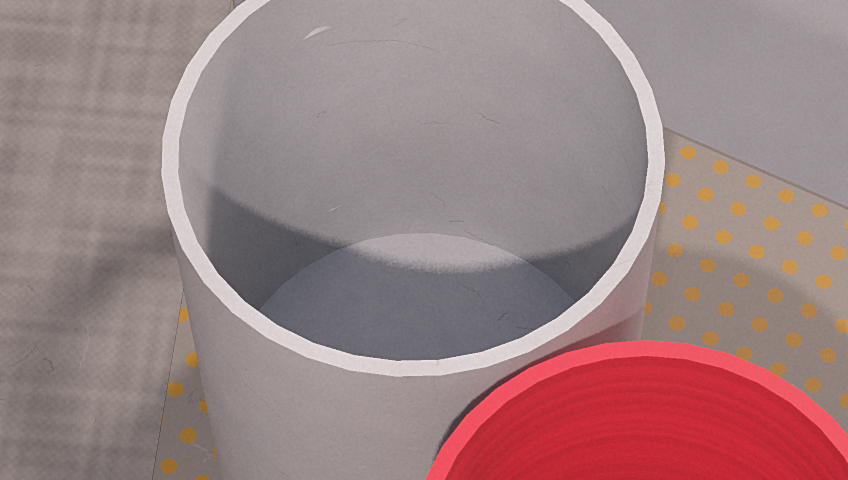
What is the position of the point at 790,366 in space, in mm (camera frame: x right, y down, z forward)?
(81, 28, 563)

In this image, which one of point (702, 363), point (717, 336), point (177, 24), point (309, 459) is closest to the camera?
point (702, 363)

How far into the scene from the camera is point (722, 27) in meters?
1.457

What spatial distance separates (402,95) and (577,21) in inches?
2.32

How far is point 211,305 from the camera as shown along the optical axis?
1.489ft

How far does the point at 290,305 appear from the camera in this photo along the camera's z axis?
1.860 ft

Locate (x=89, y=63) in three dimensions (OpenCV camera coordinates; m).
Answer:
(-0.079, -0.042, 0.603)

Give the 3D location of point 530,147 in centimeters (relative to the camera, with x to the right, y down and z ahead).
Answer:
(2.2, -1.9, 52.9)

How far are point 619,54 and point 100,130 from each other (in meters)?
0.167

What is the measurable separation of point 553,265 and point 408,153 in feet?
0.146

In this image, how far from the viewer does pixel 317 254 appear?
570 mm

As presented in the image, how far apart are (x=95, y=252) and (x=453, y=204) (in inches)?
3.28

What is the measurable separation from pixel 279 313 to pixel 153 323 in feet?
0.094

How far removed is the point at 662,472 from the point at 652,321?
0.101 meters

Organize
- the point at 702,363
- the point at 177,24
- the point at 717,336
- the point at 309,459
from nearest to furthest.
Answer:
the point at 702,363
the point at 309,459
the point at 717,336
the point at 177,24

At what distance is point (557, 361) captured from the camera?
43.9 centimetres

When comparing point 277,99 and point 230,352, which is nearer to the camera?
point 230,352

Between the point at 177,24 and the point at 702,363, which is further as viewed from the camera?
the point at 177,24

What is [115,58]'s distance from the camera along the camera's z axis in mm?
603

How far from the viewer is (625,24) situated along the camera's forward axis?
1459mm

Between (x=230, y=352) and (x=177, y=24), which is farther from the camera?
(x=177, y=24)

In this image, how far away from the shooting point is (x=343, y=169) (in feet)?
1.786

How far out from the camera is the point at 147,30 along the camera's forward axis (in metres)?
0.607
